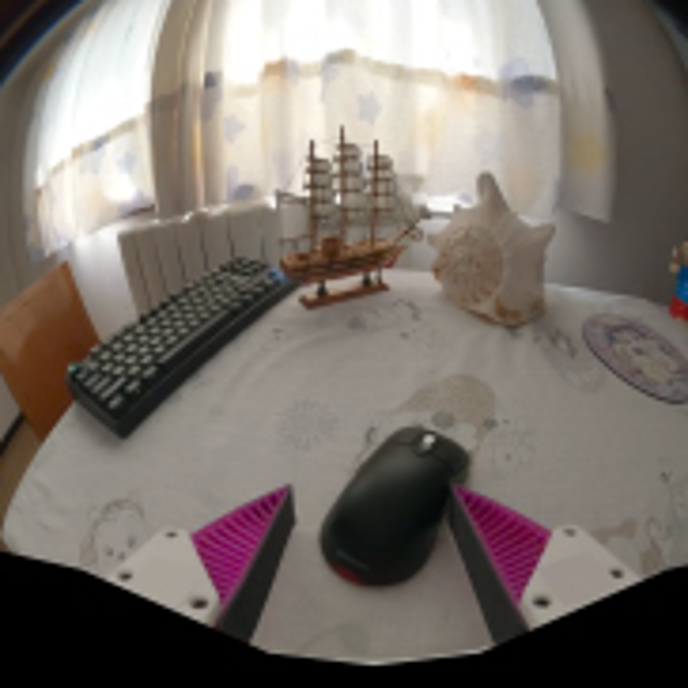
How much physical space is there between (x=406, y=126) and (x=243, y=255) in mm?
491

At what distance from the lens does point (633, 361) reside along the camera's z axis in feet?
1.02

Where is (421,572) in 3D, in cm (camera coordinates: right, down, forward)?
(4.3, 13.5, 15.7)

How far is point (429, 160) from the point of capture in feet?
2.10

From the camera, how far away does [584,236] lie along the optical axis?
653 millimetres

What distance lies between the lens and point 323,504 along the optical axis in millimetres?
204

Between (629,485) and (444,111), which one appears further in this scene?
(444,111)

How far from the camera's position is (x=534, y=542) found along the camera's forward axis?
3.28 inches

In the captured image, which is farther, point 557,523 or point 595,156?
point 595,156

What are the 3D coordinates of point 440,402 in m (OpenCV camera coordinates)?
(0.085, 0.052, 0.283)

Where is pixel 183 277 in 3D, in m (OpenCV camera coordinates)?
(-0.450, -0.189, 0.834)

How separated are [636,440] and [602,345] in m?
0.17

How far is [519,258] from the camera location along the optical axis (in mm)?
368

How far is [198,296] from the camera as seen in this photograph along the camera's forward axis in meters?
0.42

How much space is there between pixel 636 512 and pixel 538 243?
329 millimetres

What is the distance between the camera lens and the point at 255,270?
0.50 m

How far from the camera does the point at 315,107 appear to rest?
0.58 metres

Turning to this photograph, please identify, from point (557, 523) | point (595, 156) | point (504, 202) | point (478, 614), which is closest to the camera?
point (478, 614)

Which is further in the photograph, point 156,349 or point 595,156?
point 595,156

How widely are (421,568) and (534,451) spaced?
136 mm

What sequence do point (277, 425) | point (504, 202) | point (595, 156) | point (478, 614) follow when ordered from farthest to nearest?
point (595, 156), point (504, 202), point (277, 425), point (478, 614)

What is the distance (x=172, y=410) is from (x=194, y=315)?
0.439ft

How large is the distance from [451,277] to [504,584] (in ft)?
1.37
